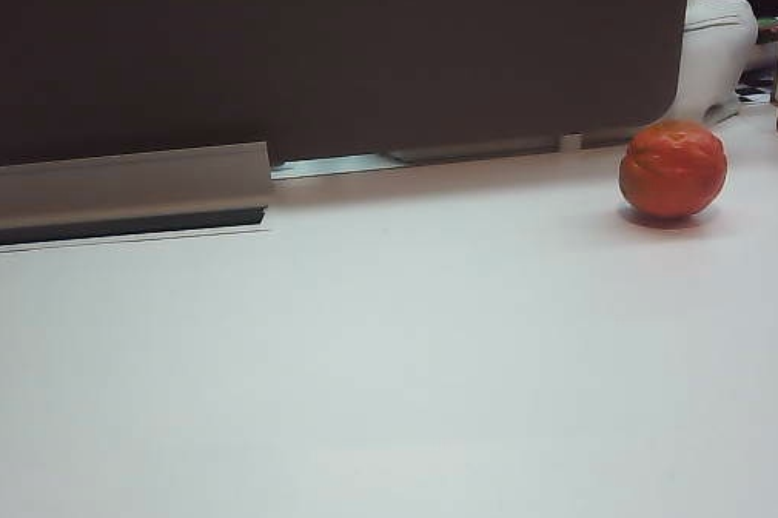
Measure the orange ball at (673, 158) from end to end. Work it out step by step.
Actual size ≈ 7.3 cm
Edges: (673, 121), (673, 218)
Apparent size = 218 - 121 = 97 px
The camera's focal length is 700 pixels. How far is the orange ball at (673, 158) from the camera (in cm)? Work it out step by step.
Depth = focal length * actual size / apparent size = 700 * 7.3 / 97 = 52.7 cm
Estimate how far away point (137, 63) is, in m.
0.703
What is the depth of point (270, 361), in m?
0.445
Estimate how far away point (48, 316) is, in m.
0.538
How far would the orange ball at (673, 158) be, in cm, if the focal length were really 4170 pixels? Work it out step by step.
Depth = focal length * actual size / apparent size = 4170 * 7.3 / 97 = 313.8 cm
